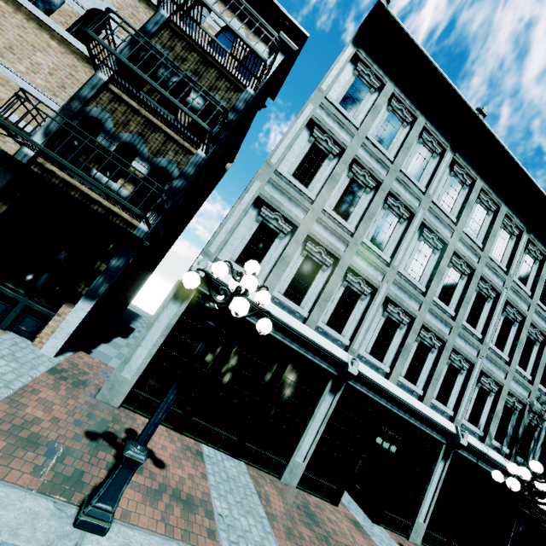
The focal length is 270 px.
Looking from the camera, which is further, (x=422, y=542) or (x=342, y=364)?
(x=422, y=542)

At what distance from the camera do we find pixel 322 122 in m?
8.11

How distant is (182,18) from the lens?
7508 mm

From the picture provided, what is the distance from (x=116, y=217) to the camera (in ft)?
23.2

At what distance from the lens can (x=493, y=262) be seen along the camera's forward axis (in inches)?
422

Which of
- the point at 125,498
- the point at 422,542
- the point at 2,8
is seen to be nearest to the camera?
the point at 125,498

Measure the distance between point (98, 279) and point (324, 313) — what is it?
6.04 meters

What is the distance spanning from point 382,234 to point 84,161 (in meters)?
8.73

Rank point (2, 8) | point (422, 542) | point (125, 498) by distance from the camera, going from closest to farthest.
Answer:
point (125, 498), point (2, 8), point (422, 542)

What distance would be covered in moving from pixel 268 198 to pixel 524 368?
12.4m

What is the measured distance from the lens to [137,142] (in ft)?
24.0

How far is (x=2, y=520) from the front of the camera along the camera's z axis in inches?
106

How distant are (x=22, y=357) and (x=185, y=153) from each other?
20.3ft

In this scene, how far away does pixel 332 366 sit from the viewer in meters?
7.71

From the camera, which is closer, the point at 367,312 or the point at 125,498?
the point at 125,498

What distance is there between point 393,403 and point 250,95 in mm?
10484

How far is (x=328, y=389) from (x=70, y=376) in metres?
6.37

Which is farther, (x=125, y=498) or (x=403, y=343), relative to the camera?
(x=403, y=343)

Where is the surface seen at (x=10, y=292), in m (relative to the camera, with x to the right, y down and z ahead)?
(-6.10, 0.45, 6.35)

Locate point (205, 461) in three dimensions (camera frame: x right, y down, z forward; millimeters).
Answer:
(-1459, 4064, 5871)

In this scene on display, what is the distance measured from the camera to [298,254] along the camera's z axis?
7812 mm

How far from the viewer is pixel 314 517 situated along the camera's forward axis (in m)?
6.39

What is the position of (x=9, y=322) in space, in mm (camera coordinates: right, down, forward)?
(-6089, 1155, 6316)
